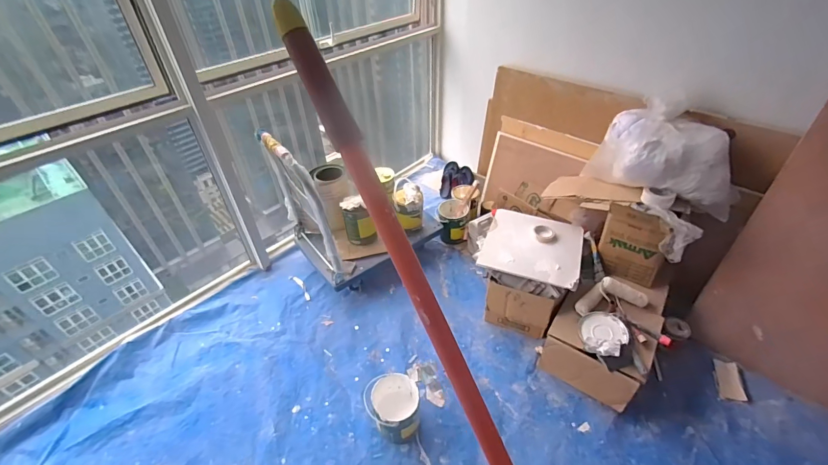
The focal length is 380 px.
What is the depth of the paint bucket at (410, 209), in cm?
197.2
